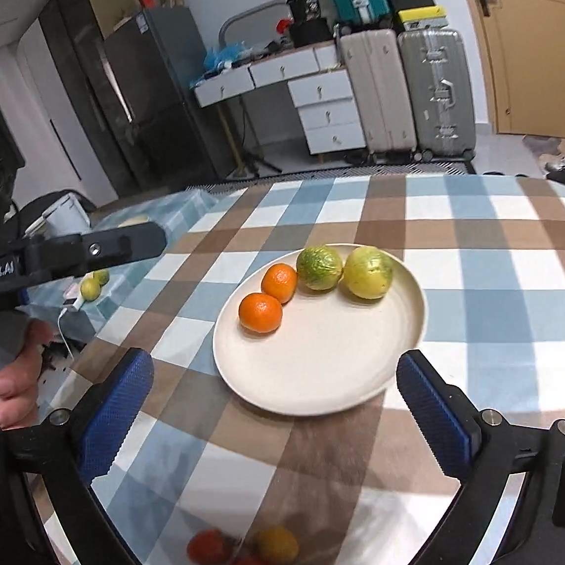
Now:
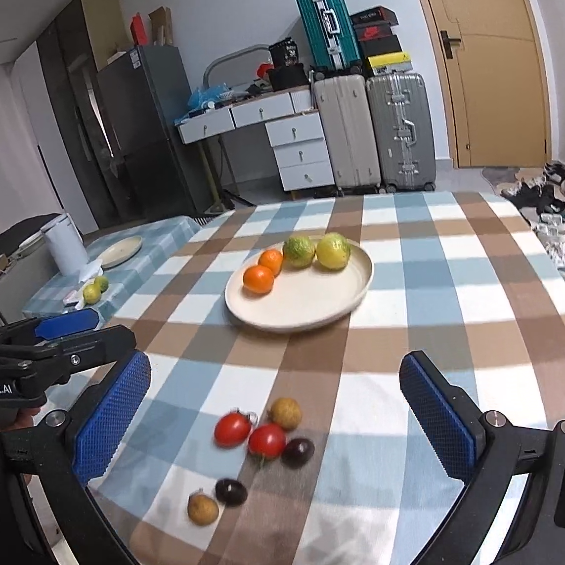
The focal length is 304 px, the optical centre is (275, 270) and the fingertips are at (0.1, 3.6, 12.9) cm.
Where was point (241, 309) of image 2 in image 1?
[235, 354]
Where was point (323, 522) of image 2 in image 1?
out of view
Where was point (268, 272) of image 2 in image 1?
[273, 304]
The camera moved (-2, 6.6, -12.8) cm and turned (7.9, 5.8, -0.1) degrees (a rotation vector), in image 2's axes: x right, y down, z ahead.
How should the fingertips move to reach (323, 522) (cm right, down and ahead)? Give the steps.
In image 1: out of view, so can't triangulate
Estimated depth ≈ 15.5 cm
Right of the camera ≈ 3.3 cm
Down from the camera ≈ 17.6 cm
Offset = (right, down, depth) − fingertips = (3.3, 17.6, 15.5) − (0.1, 3.6, 12.9) = (3.2, 14.0, 2.6) cm
Is that point where the fingertips would close? no
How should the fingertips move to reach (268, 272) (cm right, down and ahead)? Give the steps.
In image 1: (273, 304)
Lens distortion: small
With the camera's turn undone = (273, 304) rotated by (-7.9, -5.8, 0.1) degrees = (242, 348)
Parallax in y = 348 − 272 = 76 px
Pixels from centre = 348 − 270 = 78 px
Depth = (focal length × move down − pixels from centre × move ahead) ÷ parallax = (304 × 6.6 − 78 × (-12.8)) ÷ 76 = (2006.4 − (-998.4)) ÷ 76 = 3004.8 ÷ 76 = 39.5 cm
Right of the camera = (x − centre x) × depth ÷ focal length = (268 − 275) × 39.5 ÷ 304 = -0.9 cm
Down from the camera = (y − centre y) × depth ÷ focal length = (272 − 270) × 39.5 ÷ 304 = 0.3 cm
Offset = (right, down, depth) − fingertips = (-0.9, 0.3, 39.5) − (0.1, 3.6, 12.9) = (-1.0, -3.3, 26.6) cm
Is that point where the fingertips would close? no
